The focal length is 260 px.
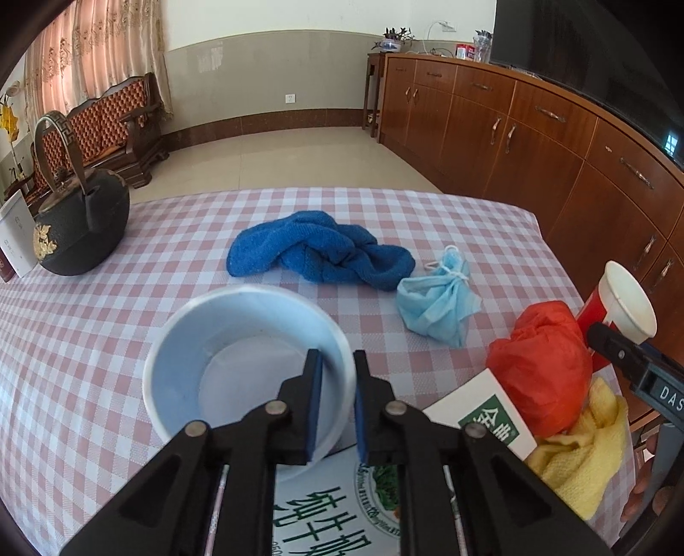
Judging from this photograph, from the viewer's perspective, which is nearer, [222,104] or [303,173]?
[303,173]

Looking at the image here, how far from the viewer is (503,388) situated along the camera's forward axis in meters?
0.109

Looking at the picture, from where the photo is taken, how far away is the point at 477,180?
984 mm

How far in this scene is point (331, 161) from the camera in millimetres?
1503

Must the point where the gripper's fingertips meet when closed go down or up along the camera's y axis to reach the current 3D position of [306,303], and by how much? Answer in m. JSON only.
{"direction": "up", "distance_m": 0.029}

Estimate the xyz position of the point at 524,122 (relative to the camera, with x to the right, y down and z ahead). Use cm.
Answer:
(70.9, -62.7, 62.3)

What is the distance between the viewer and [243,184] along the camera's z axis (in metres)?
1.287

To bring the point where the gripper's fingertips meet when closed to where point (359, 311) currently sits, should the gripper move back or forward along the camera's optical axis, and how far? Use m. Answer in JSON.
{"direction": "forward", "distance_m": 0.048}

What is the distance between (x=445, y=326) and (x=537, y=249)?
0.700 ft

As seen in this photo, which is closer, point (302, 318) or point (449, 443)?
point (449, 443)

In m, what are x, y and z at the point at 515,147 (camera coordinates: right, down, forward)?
(0.702, -0.556, 0.716)

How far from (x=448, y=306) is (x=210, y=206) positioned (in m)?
0.268

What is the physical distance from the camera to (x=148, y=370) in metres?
0.091

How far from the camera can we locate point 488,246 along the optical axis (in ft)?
0.767

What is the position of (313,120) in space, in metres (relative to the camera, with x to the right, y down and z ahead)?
(-0.190, -1.544, 1.994)

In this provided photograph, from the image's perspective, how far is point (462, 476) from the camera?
52 millimetres

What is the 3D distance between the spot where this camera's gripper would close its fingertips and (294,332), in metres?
0.024

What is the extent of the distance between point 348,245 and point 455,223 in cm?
15.7

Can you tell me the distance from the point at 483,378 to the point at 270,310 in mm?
111

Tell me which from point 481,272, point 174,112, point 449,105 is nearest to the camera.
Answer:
point 481,272

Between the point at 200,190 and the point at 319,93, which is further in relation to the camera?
the point at 319,93

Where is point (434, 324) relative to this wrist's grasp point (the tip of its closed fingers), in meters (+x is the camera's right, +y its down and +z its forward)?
(0.061, -0.015, 0.018)

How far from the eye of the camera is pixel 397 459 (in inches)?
2.37

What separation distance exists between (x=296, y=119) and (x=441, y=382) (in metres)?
2.440

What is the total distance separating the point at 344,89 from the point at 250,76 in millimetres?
833

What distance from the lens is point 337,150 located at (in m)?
1.654

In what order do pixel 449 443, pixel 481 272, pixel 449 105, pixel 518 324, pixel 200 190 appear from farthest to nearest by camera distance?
1. pixel 200 190
2. pixel 449 105
3. pixel 481 272
4. pixel 518 324
5. pixel 449 443
